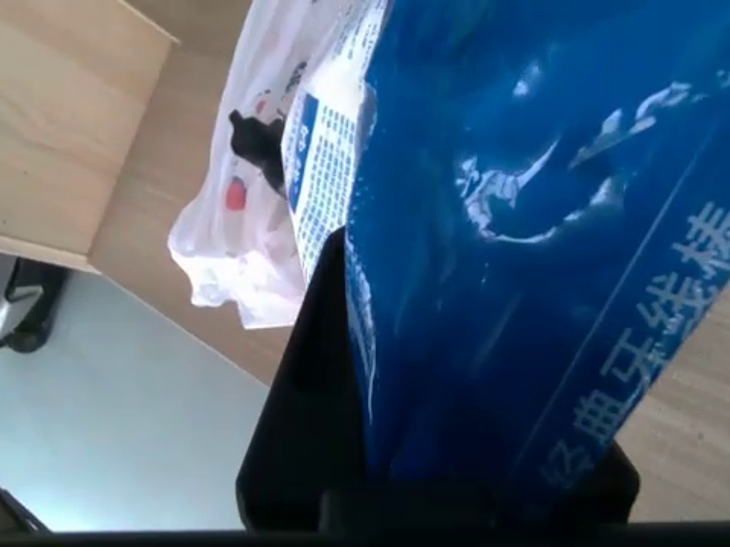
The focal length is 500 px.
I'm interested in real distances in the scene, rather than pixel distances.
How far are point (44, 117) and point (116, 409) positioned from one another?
4.604 feet

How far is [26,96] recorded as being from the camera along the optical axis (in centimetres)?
55.4

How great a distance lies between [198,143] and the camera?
0.588 meters

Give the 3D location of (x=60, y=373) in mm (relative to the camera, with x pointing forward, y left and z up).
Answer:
(1911, 1209, -395)

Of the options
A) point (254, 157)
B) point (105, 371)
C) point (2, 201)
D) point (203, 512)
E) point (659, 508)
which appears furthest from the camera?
point (105, 371)

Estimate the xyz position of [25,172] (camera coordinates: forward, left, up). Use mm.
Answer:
(579, 410, 122)

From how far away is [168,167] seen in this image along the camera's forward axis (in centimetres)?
60.8

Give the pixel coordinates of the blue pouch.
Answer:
(584, 259)

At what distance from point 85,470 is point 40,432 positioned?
34.2 cm

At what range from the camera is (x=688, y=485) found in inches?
11.41

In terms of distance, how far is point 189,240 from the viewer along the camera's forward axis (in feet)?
1.222

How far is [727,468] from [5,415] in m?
2.505

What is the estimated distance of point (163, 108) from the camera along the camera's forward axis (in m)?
0.642

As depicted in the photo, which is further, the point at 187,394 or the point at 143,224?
the point at 187,394

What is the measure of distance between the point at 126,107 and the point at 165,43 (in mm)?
101

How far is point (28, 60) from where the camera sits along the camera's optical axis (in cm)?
54.2

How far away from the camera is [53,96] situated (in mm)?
575

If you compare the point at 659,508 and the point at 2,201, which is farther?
the point at 2,201
